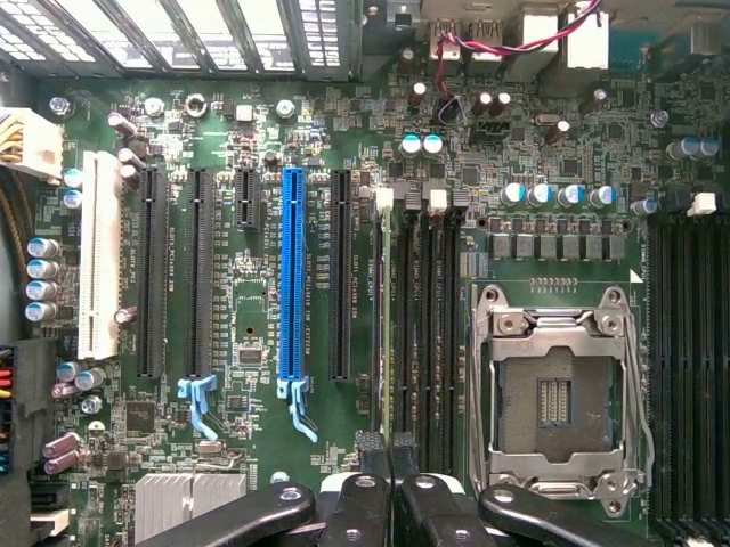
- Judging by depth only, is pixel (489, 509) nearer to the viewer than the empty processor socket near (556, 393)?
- yep
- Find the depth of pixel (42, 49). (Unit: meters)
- 0.179m
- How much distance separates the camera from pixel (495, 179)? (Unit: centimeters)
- 20.3cm
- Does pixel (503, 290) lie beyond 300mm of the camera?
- nope
